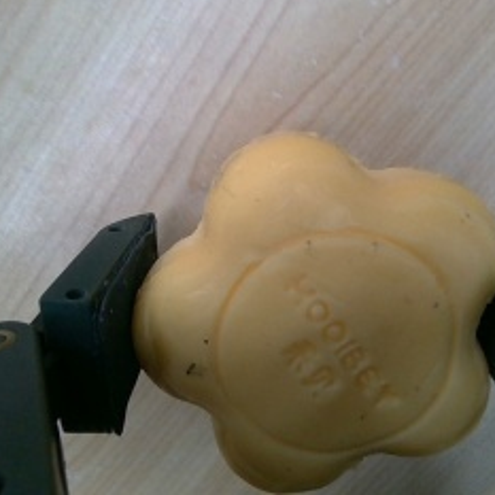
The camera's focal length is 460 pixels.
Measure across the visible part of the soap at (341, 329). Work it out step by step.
True size ≈ 5.5 cm
Opposite edges: (154, 268), (487, 377)
Size in the image = √((487 − 154)² + (377 − 268)²) = 350 px
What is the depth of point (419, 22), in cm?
9.9
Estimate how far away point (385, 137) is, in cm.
10.4
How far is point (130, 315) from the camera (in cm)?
7.8
